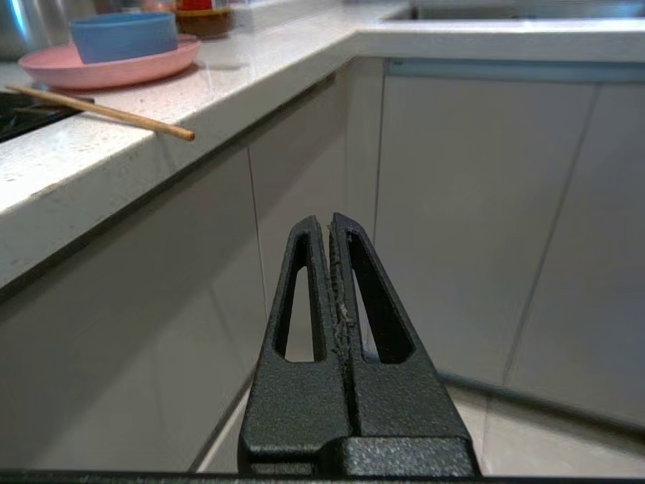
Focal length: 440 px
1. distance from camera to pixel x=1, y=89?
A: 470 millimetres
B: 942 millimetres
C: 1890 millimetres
A
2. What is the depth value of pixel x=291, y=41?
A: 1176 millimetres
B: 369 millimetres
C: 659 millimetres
C
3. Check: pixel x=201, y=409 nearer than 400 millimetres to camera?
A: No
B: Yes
A
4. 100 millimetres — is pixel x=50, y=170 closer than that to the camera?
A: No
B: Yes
A
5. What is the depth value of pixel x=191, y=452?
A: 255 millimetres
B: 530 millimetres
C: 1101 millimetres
B
